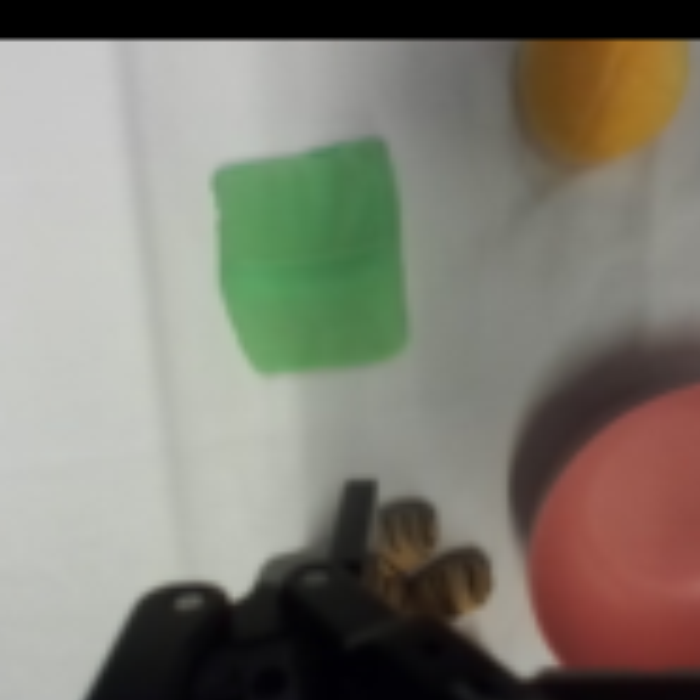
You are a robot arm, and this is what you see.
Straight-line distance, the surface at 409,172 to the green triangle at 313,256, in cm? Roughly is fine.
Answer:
7 cm
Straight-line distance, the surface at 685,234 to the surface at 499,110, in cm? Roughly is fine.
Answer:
11 cm
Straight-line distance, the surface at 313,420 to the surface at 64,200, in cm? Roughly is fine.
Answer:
15 cm
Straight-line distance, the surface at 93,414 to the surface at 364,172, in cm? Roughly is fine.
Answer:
18 cm
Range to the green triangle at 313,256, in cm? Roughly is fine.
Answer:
29 cm
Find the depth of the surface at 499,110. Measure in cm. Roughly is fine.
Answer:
31 cm
